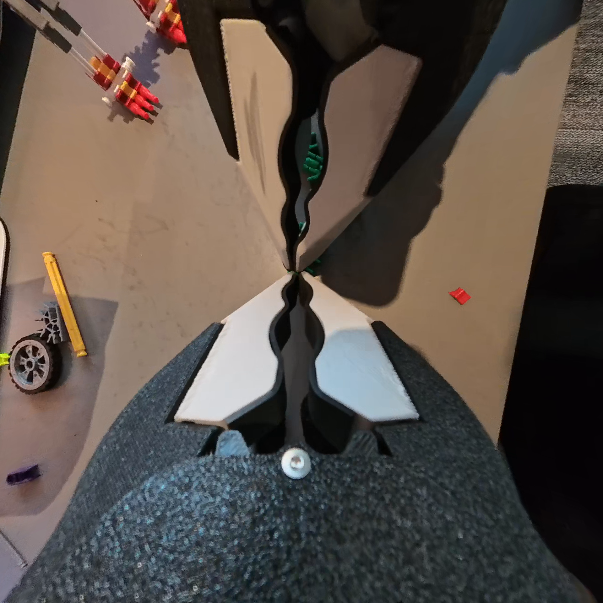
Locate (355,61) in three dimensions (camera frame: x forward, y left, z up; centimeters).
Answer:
(7.4, -1.6, 7.0)

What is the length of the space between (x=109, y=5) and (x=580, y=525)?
0.485 metres

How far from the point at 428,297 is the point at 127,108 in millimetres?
254

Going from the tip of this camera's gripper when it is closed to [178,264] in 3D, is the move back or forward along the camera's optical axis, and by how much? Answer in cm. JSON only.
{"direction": "forward", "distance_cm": 2.8}

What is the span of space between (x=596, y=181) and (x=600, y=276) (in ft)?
3.121

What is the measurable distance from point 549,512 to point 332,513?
0.228 m

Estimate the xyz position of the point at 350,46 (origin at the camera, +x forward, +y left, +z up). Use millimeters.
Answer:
(85, -16, 86)

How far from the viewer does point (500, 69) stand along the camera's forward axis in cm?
14.3

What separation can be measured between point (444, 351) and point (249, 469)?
13.4 cm

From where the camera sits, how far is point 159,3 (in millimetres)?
166

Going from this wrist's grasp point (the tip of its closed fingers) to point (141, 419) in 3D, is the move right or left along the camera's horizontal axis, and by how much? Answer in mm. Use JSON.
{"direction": "left", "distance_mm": 40}

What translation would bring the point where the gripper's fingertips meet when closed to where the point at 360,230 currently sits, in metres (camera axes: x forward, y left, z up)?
(0.005, -0.036, 0.028)

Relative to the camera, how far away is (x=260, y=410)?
6.7 cm

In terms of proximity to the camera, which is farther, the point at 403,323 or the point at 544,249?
the point at 544,249

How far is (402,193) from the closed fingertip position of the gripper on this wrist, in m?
0.078

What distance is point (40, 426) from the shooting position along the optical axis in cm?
19.9

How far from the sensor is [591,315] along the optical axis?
0.508ft

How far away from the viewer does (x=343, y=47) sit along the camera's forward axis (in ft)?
0.282

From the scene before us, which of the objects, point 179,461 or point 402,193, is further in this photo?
point 402,193

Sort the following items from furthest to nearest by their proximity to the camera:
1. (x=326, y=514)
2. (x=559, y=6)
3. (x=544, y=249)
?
(x=544, y=249) > (x=559, y=6) > (x=326, y=514)

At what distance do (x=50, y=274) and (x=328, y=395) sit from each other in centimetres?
23.9

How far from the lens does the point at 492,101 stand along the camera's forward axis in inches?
5.67

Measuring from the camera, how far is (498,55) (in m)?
0.144

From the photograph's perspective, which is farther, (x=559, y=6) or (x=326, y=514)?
(x=559, y=6)

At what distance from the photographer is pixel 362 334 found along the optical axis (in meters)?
0.090

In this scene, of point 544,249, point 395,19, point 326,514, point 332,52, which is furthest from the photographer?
point 544,249

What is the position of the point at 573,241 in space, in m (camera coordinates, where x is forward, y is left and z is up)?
(0.190, -0.204, 0.045)
